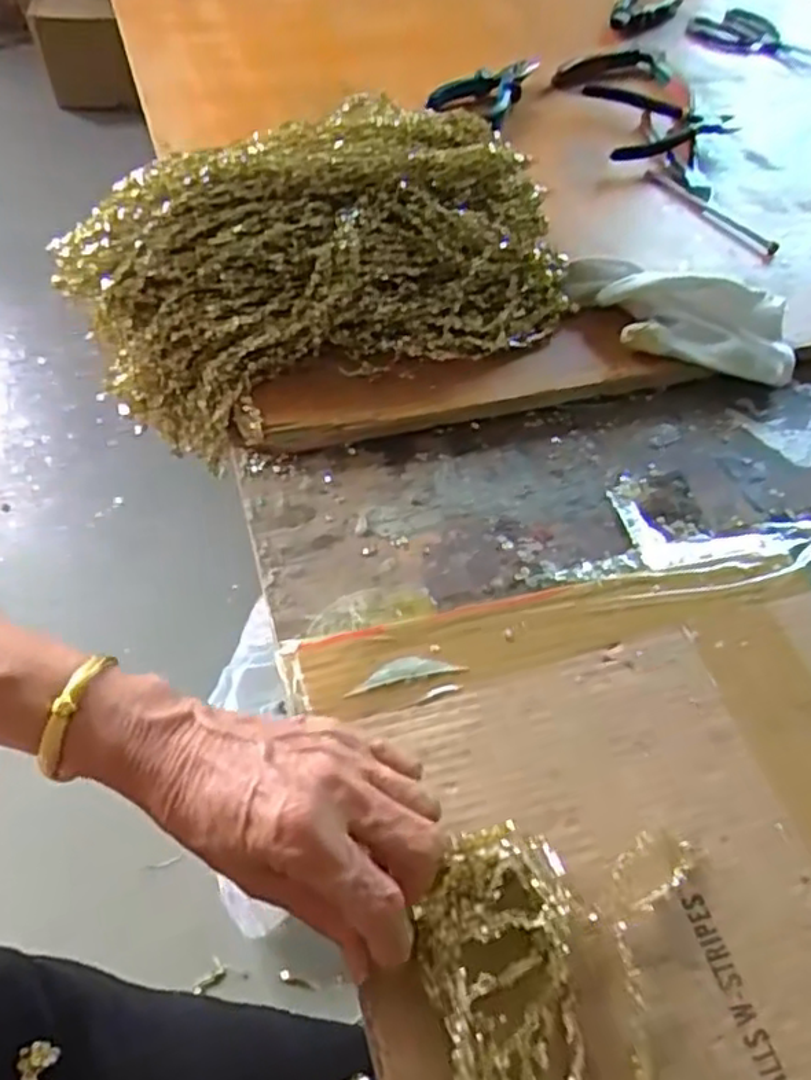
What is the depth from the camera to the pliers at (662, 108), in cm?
75.2
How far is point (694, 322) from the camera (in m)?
0.548
